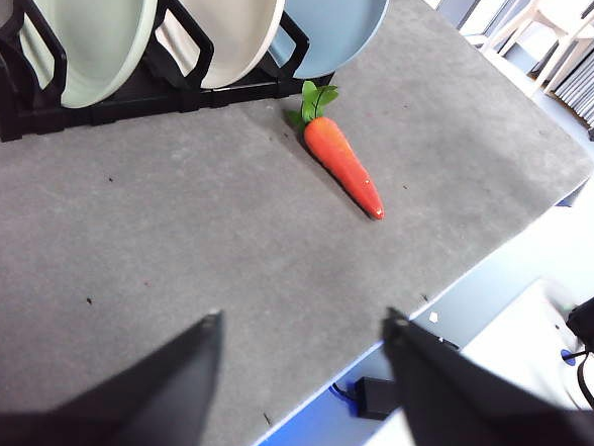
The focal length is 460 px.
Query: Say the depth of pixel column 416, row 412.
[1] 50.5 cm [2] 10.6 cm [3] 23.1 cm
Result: [2]
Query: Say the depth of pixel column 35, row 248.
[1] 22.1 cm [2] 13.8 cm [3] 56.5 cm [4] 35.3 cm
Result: [4]
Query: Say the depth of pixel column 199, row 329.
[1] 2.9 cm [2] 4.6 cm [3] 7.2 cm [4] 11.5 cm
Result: [4]
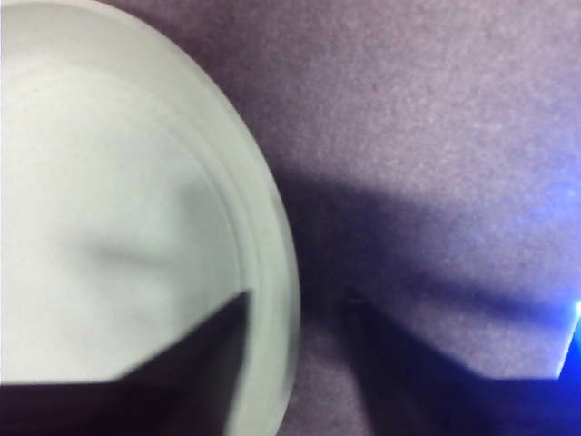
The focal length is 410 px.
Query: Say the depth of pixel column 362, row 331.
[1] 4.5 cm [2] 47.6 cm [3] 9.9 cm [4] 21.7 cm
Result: [3]
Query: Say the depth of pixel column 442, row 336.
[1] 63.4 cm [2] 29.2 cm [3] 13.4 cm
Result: [3]
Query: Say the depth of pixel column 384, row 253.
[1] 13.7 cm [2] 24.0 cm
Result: [1]
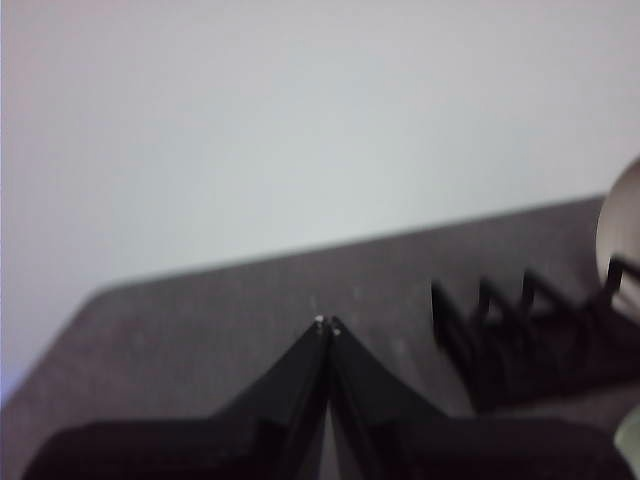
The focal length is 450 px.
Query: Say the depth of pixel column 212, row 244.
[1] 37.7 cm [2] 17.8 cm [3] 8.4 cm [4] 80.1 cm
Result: [4]
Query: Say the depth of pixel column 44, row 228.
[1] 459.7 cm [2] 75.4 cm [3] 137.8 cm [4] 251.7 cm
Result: [2]
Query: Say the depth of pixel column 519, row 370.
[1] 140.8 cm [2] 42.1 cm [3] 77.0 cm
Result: [2]
